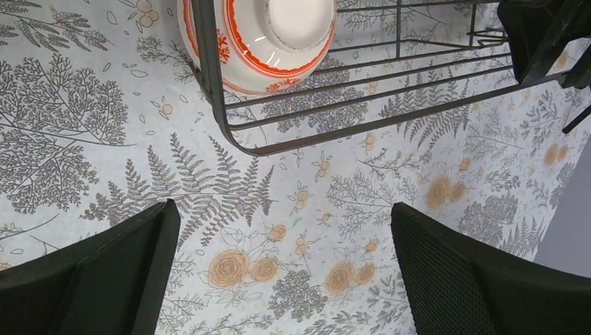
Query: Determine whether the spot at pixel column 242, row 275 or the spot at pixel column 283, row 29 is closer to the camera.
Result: the spot at pixel column 283, row 29
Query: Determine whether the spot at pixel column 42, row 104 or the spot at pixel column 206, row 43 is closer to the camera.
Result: the spot at pixel column 206, row 43
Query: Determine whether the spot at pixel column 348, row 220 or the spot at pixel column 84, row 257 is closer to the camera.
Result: the spot at pixel column 84, row 257
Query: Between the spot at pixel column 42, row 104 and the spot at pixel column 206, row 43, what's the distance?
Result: 13cm
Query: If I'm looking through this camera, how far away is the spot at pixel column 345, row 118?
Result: 37cm
